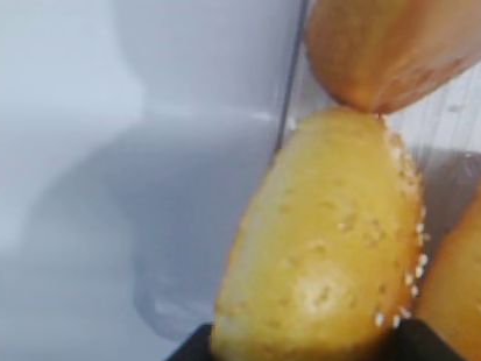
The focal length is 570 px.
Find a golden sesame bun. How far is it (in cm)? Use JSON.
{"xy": [322, 245], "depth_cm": 9.7}
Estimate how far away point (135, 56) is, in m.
0.161
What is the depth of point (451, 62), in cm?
12.1
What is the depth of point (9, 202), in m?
0.172
